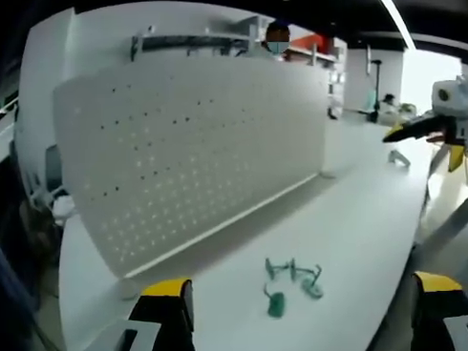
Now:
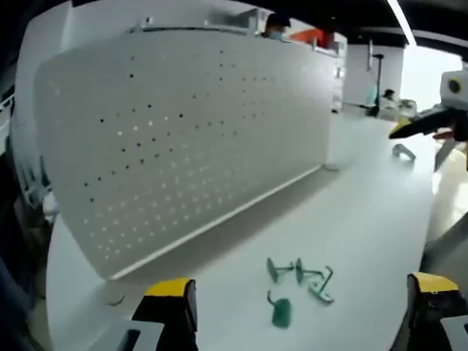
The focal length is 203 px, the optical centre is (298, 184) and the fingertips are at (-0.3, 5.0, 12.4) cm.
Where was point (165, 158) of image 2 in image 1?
[175, 170]
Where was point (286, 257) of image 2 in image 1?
[282, 257]
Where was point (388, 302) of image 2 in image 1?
[370, 296]
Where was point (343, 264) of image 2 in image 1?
[335, 263]
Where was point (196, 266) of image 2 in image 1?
[202, 266]
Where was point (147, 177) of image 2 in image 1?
[159, 187]
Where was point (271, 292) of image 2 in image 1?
[268, 287]
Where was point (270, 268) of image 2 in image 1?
[268, 267]
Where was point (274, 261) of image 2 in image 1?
[271, 261]
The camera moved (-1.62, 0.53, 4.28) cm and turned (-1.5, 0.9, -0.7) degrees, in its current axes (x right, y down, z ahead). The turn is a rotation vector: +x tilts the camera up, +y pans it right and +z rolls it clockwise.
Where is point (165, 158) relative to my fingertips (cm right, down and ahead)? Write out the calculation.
In image 1: (175, 170)
Lens distortion: too large to triangulate
Depth by eye ~ 26.7 cm
Right of the camera ~ -20.8 cm
Down from the camera ~ -4.0 cm
Offset = (right, down, depth) - fingertips = (-20.8, -4.0, 26.7) - (-0.3, 5.0, 12.4) = (-20.5, -9.0, 14.3) cm
Between the fingers? no
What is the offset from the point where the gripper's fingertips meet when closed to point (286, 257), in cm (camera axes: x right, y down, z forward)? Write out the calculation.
In image 1: (282, 257)
Lens distortion: small
Corrected for the turn = (282, 257) rotated by (1.5, -0.9, 0.7) degrees = (278, 251)
Disparity in x = 278 - 286 = -8 px, too small to triangulate
Depth by eye ~ 33.1 cm
Right of the camera ~ -2.2 cm
Down from the camera ~ 12.5 cm
Offset = (right, down, depth) - fingertips = (-2.2, 12.5, 33.1) - (-0.3, 5.0, 12.4) = (-1.9, 7.5, 20.7) cm
Between the fingers? no
